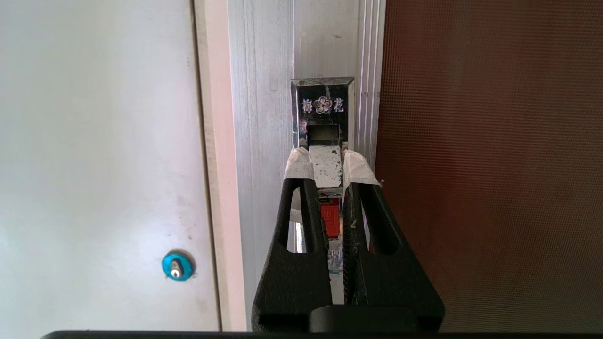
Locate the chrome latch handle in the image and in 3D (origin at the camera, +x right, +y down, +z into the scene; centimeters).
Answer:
(324, 137), at (1.0, -1.6, 14.8)

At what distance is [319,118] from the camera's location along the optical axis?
0.478ft
